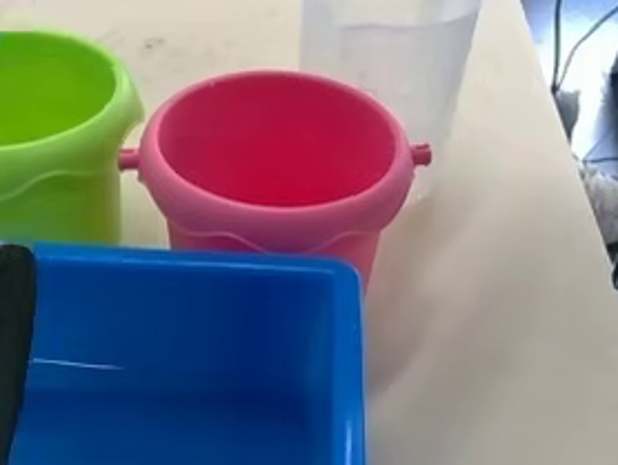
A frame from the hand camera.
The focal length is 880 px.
Question: Camera-to-pixel (296, 399) range (cm)? Leave out the unit.
Answer: 34.6

Question: Pick the nearer of pixel (232, 241) and pixel (379, 281).
Answer: pixel (232, 241)

Question: distance from camera to pixel (25, 290) (cm)? Leave out the unit.
Answer: 9.6

